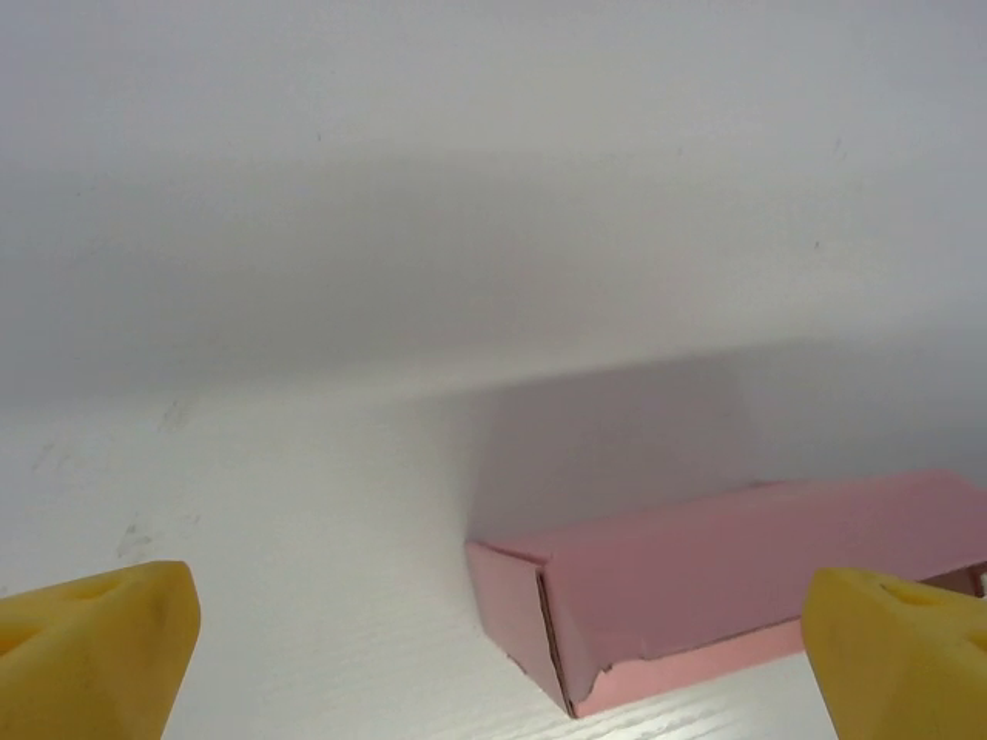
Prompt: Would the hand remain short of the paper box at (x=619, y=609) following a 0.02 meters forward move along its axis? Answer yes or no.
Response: Yes

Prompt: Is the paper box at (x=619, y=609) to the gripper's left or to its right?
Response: Right

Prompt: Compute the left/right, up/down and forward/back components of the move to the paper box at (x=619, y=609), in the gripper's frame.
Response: 0.030 meters right / 0.047 meters down / 0.040 meters forward

